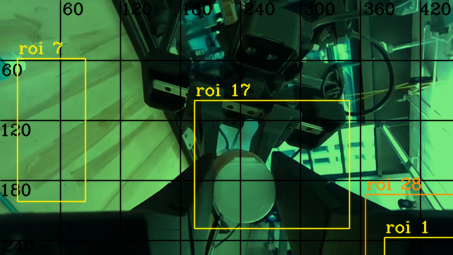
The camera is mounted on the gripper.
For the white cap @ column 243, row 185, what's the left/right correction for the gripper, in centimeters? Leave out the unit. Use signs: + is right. -0.3
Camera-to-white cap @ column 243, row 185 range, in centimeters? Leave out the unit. 9.3
